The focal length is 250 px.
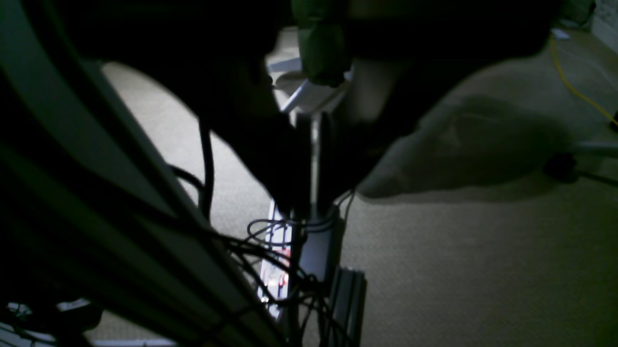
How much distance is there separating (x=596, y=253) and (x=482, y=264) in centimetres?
27.5

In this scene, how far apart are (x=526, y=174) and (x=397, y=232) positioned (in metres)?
0.427

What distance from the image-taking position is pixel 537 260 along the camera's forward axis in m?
0.563

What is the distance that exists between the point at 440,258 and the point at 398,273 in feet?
0.344

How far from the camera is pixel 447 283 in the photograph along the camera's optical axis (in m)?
0.544

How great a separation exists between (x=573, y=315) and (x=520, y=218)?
0.753ft

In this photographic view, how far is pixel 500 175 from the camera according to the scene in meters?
0.731

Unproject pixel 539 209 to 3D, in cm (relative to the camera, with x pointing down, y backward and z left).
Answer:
(9.3, -64.9, -58.0)

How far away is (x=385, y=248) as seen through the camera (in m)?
0.599

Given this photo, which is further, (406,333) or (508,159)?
(508,159)

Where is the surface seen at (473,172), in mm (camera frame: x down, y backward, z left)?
(0, -745, -482)

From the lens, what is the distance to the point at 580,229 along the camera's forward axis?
602mm

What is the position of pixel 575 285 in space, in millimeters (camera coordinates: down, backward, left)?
(235, -518, -556)

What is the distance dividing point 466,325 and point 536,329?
0.132 metres

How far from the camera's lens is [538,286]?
526 mm

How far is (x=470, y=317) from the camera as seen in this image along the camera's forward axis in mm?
499

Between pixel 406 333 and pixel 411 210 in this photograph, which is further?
pixel 411 210

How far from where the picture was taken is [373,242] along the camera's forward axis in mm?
613

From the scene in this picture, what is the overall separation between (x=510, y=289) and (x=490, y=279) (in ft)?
0.121

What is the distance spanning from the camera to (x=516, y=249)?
0.585 metres
